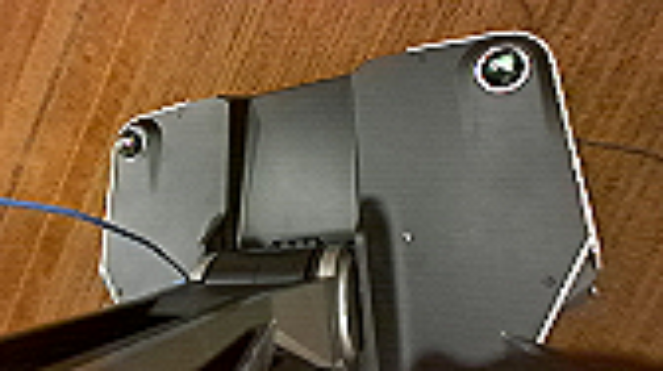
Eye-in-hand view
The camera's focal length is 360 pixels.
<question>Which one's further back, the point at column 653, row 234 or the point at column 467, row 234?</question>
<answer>point at column 653, row 234</answer>
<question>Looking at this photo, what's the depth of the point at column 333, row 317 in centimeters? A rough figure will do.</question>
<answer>32</answer>
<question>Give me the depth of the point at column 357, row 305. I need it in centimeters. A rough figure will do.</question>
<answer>35</answer>
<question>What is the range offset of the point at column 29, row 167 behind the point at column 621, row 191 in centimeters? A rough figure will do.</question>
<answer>45</answer>
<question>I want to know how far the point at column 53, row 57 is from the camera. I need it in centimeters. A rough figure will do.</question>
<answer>103</answer>
